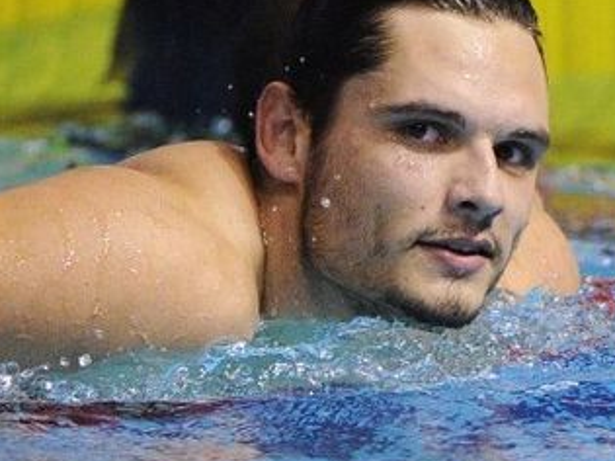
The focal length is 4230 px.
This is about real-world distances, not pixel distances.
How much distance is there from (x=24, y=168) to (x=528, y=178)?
353 cm

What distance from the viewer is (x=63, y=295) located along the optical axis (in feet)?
15.6

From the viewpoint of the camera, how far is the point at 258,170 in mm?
5562

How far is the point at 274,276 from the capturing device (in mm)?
5376

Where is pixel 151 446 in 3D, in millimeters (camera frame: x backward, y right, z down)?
(-4164, -154, 213)

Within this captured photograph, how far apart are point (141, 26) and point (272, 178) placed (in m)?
4.12

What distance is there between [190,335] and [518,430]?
2.09ft

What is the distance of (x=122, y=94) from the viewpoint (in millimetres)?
9320

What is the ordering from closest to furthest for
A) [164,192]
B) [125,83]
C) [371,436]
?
[371,436], [164,192], [125,83]

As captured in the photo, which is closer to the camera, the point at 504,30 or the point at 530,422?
the point at 530,422

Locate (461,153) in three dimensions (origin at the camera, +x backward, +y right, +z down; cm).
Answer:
(-514, 19, -9)

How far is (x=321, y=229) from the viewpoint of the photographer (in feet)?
17.4

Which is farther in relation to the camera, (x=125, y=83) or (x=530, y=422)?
(x=125, y=83)

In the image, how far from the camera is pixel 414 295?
5180 millimetres

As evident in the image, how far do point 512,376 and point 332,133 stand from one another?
0.46 m

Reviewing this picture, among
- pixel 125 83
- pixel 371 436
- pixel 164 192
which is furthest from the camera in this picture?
pixel 125 83

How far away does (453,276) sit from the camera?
5.13 metres

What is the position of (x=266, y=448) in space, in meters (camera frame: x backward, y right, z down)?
(-4.13, -0.04, 0.21)

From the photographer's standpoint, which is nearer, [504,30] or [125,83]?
[504,30]

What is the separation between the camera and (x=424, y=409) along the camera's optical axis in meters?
4.62

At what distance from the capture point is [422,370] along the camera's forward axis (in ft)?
16.5

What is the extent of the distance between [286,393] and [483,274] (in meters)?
0.43

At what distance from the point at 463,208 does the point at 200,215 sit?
13.1 inches
